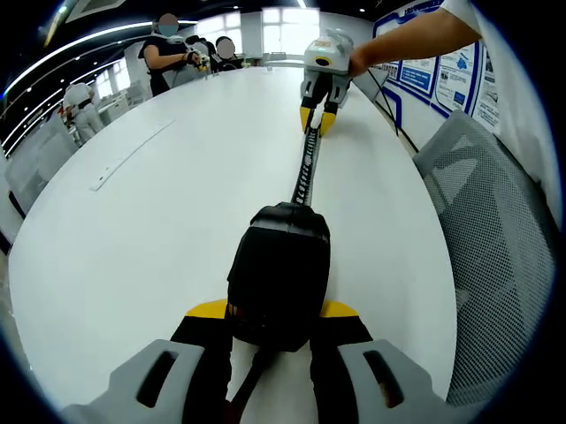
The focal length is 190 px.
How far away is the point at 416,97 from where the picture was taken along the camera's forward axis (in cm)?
160.1

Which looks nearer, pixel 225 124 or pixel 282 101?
pixel 225 124

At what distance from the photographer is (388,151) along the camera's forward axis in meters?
0.305

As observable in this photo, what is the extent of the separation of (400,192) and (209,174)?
0.904 ft

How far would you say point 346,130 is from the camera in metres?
0.351

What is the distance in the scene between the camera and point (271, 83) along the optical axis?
701mm

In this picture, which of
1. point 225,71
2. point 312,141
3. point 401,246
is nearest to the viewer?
point 401,246

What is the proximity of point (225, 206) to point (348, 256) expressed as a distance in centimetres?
14.3

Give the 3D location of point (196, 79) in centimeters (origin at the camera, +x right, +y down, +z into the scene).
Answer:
(-61.7, -100.8, 103.1)

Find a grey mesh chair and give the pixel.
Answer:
[495, 229]

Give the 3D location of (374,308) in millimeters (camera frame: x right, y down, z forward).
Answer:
(83, 82, 133)

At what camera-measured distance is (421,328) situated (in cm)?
11.4

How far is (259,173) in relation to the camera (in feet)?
0.810

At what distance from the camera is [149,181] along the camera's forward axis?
243 mm

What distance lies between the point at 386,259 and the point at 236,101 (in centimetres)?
57.2

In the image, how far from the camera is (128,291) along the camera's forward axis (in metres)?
0.133

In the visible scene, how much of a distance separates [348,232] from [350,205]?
1.63 inches

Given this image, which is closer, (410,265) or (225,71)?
(410,265)
